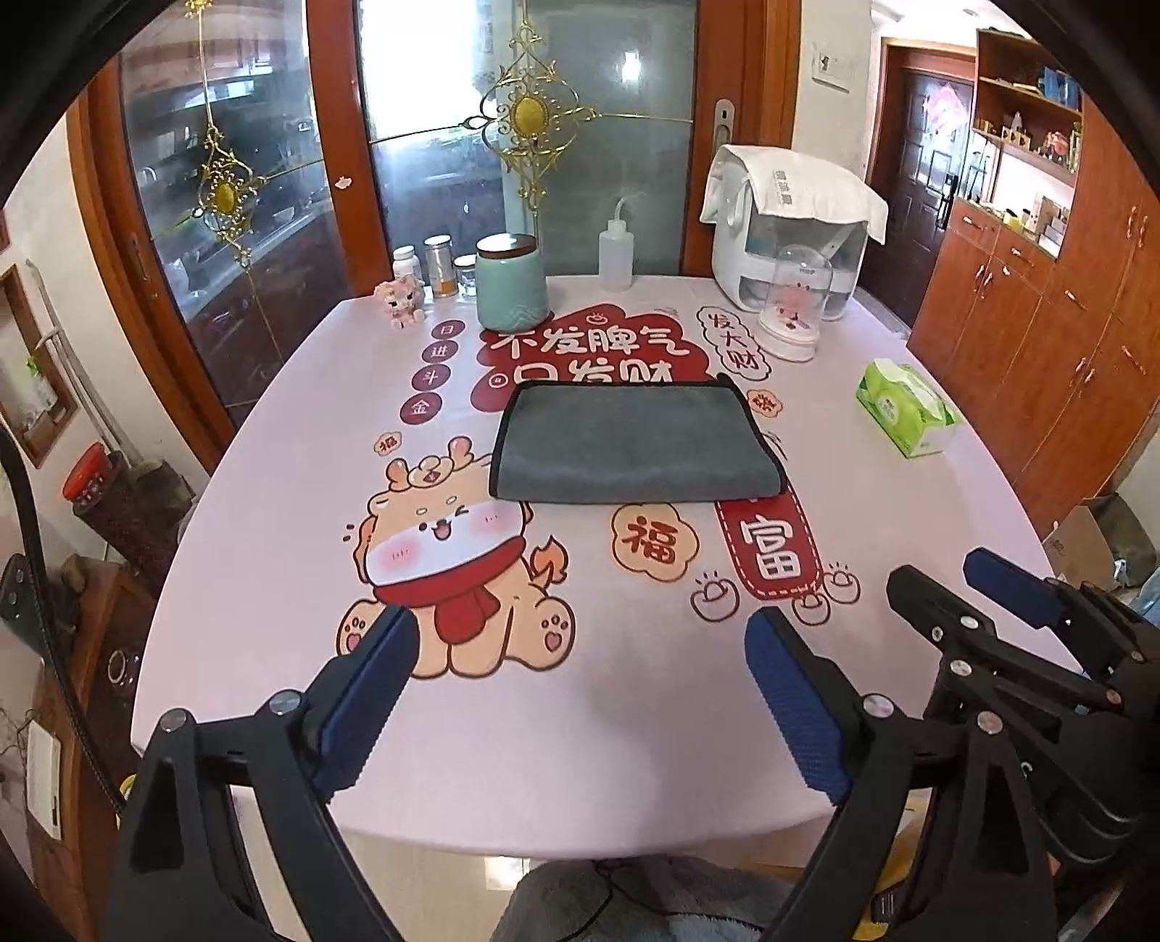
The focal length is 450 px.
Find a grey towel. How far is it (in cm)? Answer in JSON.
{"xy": [629, 445], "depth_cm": 46.8}
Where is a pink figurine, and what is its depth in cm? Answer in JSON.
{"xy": [401, 299], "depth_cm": 65.4}
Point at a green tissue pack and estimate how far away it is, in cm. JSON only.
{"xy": [906, 409], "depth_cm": 45.4}
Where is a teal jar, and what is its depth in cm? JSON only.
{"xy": [510, 290], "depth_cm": 59.1}
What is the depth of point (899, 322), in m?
2.364
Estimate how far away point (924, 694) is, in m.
0.284
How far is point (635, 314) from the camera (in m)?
0.688
